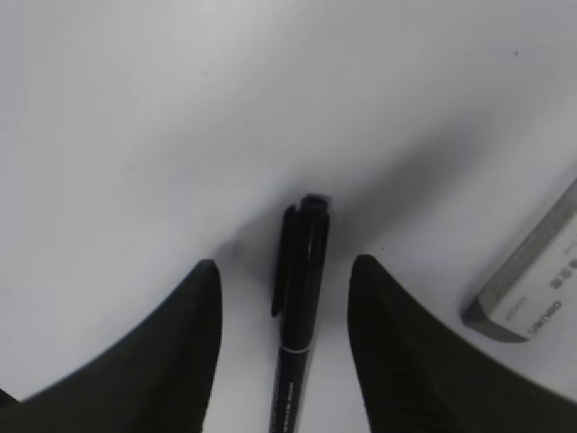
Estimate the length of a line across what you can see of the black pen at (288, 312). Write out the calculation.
Real size ~ 1.4 cm
Opposite edges: (271, 310), (316, 316)
Size in the image = sqrt((316 - 271)**2 + (316 - 310)**2) = 45 px
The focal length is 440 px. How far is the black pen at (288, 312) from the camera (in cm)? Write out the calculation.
Depth = focal length * real size / size in the image = 440 * 1.4 / 45 = 13.7 cm
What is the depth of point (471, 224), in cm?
12.3
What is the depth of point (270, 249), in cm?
13.2
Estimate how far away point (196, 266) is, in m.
0.11
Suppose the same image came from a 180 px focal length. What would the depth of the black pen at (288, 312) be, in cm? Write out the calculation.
Depth = focal length * real size / size in the image = 180 * 1.4 / 45 = 5.6 cm
